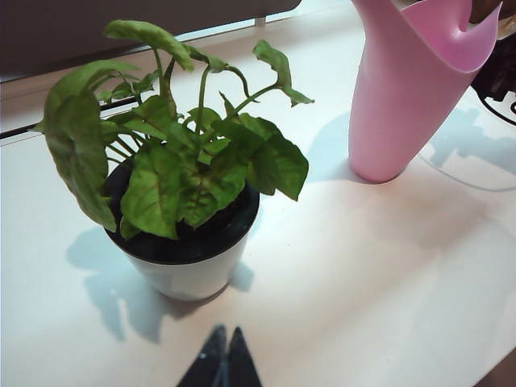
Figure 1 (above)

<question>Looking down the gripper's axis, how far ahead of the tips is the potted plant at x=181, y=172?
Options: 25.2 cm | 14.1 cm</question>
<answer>14.1 cm</answer>
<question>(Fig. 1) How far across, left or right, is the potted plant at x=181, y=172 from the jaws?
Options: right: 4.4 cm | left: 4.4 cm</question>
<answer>left: 4.4 cm</answer>
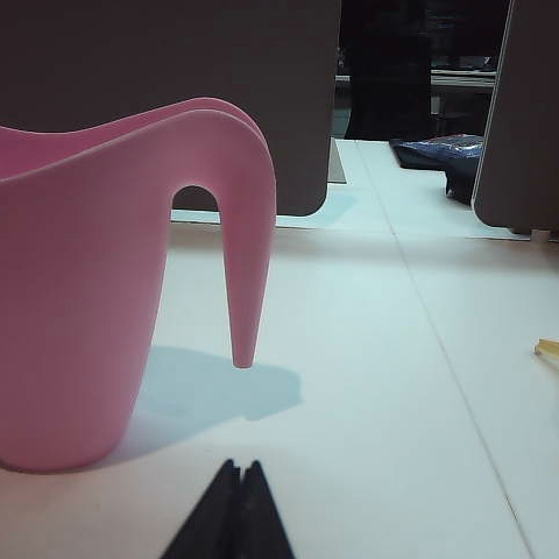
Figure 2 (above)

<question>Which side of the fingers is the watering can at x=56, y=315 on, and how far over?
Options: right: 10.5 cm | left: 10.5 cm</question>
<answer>left: 10.5 cm</answer>
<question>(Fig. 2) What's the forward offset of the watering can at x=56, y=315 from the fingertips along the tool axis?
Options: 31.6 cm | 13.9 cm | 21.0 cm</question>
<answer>13.9 cm</answer>
